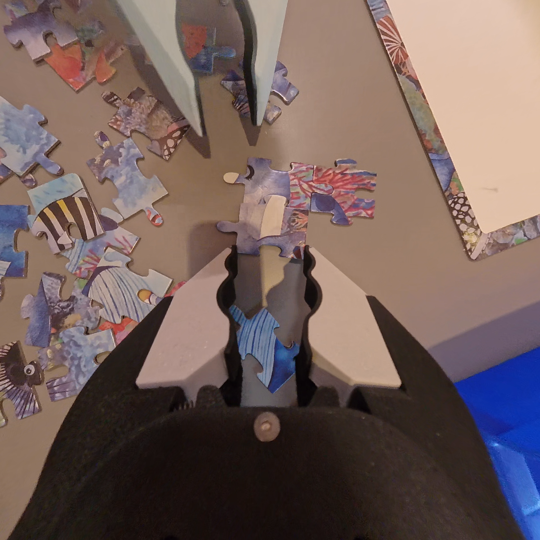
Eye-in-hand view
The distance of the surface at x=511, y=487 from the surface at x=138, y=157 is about 273 millimeters.
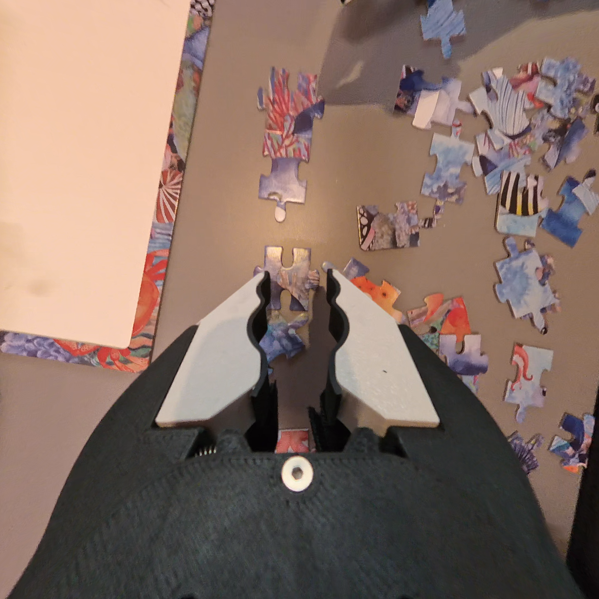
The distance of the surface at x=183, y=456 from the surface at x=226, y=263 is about 143 millimeters.
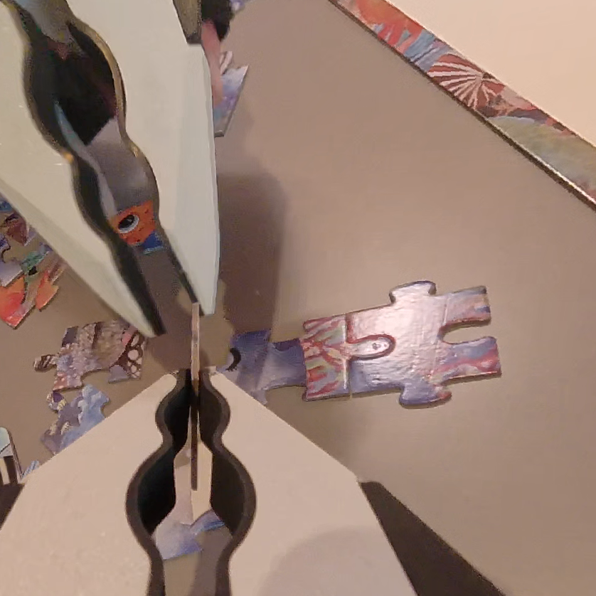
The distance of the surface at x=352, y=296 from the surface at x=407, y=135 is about 80 millimeters.
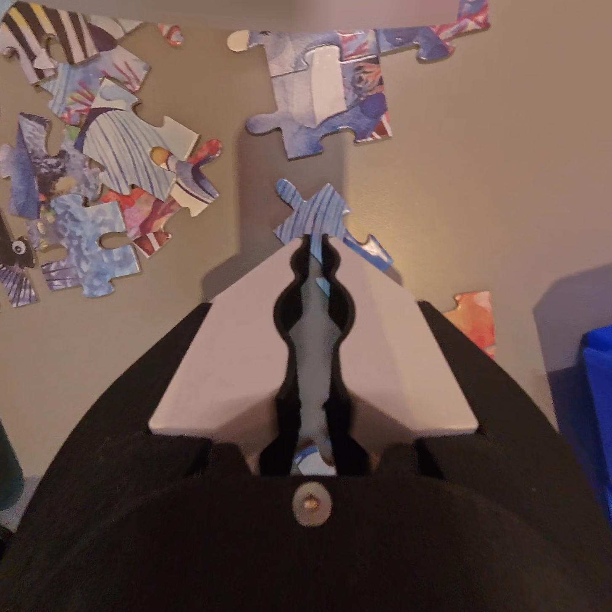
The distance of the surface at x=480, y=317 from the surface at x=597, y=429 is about 82 millimeters.
